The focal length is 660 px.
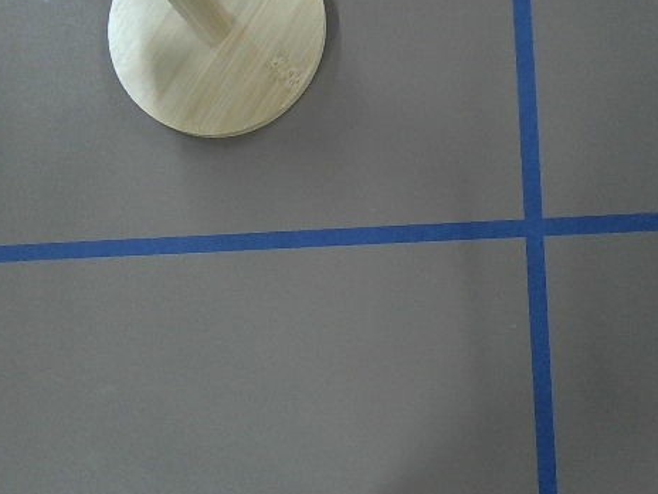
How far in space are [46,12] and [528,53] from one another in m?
0.288

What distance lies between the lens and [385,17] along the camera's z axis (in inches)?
14.99

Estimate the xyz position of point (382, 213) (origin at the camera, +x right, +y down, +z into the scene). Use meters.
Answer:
(0.030, -0.019, 0.376)

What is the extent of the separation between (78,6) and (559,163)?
0.299m

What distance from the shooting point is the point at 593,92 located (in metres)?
0.364

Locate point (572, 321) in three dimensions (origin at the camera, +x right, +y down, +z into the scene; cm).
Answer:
(13.4, 4.1, 36.0)

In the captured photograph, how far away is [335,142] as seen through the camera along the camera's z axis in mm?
381

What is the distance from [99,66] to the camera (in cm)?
40.1

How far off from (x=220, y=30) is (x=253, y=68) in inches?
1.05

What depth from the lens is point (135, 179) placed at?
0.395 m

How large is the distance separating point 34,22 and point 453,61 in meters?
0.253

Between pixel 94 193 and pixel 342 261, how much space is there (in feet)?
0.506

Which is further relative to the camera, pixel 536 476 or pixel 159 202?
pixel 159 202

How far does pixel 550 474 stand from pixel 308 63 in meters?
0.265

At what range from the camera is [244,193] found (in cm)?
38.6

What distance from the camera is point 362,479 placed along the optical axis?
0.370 meters

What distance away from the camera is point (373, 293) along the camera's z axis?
1.227 ft

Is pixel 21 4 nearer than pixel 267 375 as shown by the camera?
No

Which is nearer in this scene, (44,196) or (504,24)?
(504,24)

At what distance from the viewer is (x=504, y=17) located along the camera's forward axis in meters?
0.372

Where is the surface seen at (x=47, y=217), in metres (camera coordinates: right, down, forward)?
(-0.169, -0.017, 0.400)
